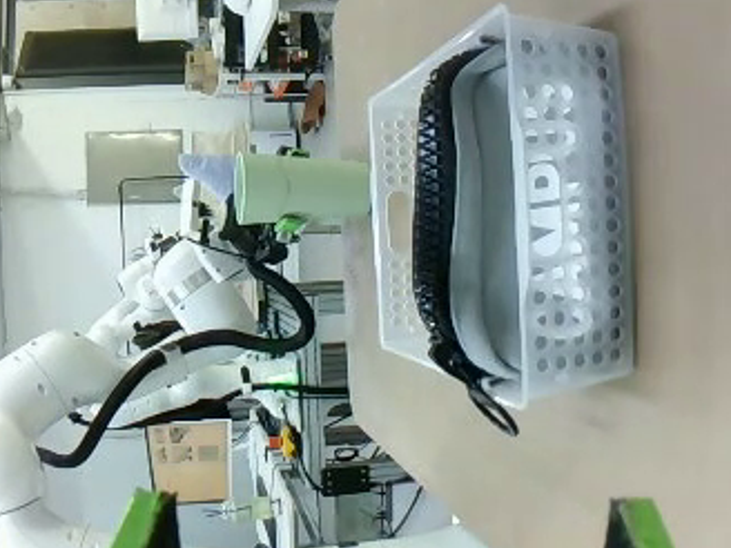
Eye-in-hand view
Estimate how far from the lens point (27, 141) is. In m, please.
Approx. 5.31 m
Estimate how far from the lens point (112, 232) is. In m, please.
Approx. 5.53 m
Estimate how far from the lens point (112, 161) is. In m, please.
Approx. 5.45 m
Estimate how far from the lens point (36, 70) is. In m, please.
Approx. 5.20 m
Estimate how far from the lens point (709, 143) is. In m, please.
Approx. 0.39 m
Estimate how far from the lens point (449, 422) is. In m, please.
Approx. 0.86 m
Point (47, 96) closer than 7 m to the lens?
Yes
